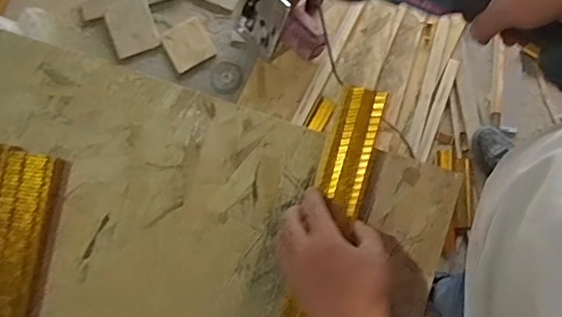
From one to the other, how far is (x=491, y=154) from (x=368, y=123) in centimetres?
84.6

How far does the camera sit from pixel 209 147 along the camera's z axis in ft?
1.91

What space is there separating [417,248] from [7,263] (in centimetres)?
41.0

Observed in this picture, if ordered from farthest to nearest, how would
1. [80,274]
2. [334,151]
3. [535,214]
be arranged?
[80,274], [334,151], [535,214]

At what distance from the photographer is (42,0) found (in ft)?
5.17

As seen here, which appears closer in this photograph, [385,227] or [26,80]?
[385,227]

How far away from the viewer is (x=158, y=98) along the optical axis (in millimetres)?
604

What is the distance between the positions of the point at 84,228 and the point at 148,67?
0.94 meters

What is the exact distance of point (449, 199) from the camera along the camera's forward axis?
536 mm

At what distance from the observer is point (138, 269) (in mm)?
582

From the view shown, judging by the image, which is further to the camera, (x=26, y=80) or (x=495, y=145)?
(x=495, y=145)

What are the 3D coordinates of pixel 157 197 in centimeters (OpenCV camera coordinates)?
(-12.2, 3.9, 59.0)

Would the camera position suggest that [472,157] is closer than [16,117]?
No

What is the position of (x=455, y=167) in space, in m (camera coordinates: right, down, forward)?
(0.451, 0.023, 1.303)

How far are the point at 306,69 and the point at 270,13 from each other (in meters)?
0.17

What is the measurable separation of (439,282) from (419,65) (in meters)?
0.56

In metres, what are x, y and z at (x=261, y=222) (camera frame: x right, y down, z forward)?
(-0.016, 0.066, 0.565)

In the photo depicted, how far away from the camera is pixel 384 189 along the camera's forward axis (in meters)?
0.55

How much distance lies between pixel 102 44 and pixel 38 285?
1052mm

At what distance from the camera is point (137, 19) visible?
1.52 metres

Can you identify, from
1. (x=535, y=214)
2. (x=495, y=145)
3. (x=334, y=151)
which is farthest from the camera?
(x=495, y=145)

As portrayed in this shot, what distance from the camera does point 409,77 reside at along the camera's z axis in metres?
1.35

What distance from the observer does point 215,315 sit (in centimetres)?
56.2
